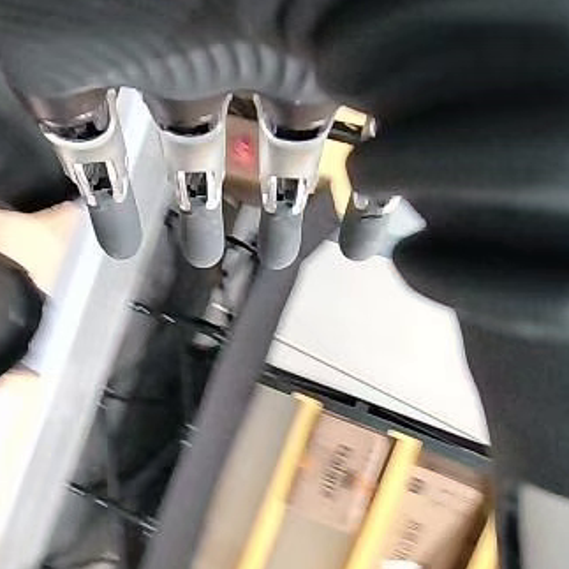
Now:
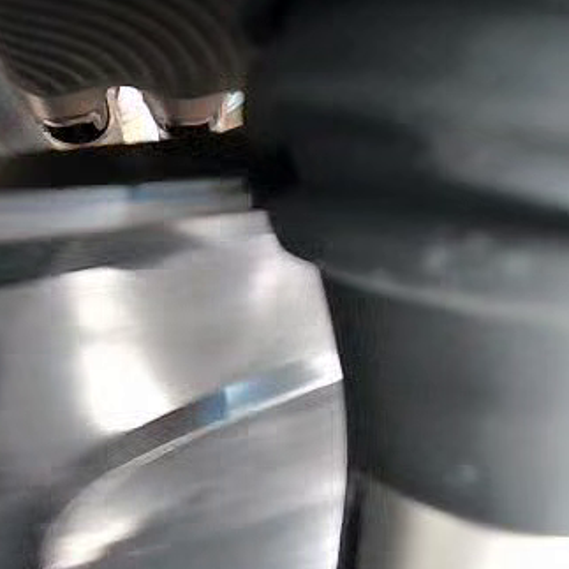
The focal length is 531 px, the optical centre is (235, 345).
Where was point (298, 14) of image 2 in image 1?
on the gripper
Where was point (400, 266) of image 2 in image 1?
on the gripper
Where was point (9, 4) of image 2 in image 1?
on the gripper
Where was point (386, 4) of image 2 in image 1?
on the gripper
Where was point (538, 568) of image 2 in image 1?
on the gripper
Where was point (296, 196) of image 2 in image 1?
on the gripper
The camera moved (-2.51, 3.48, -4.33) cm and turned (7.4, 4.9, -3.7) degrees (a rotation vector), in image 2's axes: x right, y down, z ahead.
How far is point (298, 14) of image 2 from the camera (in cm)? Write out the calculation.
Match in image 1: it moves with the camera, so can't triangulate
Depth by eye: about 5.3 cm
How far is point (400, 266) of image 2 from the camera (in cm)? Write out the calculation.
Match in image 1: it moves with the camera, so can't triangulate
Depth by eye: about 5.2 cm
